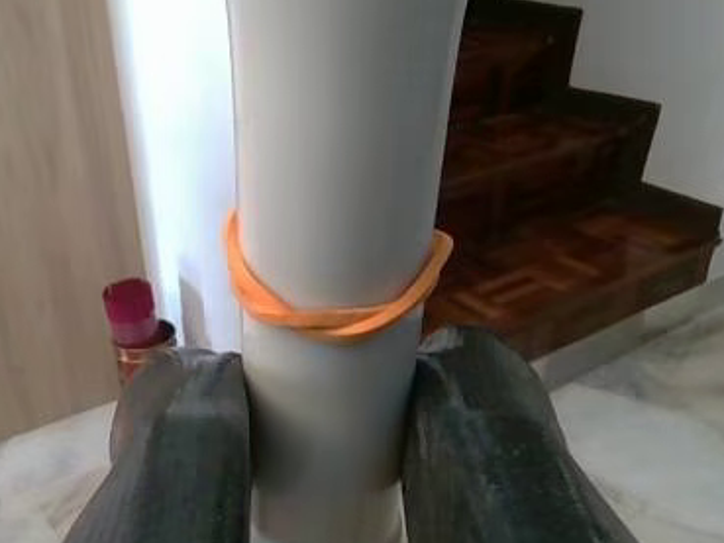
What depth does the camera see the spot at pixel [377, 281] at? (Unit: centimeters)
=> 7.9 centimeters
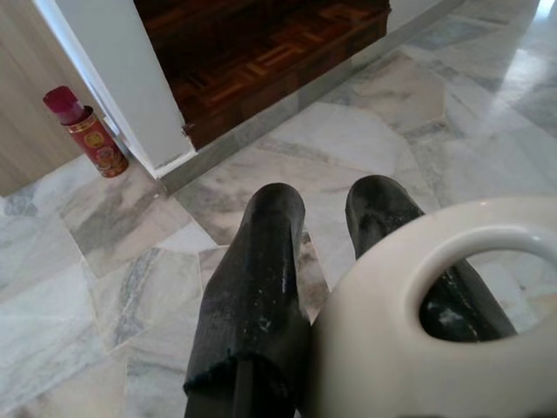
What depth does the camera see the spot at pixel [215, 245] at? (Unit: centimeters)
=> 101.7 centimeters
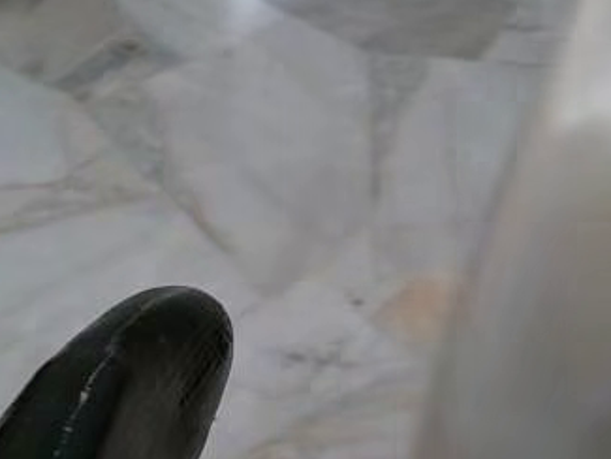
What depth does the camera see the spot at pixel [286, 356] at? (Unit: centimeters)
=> 94.3 centimeters
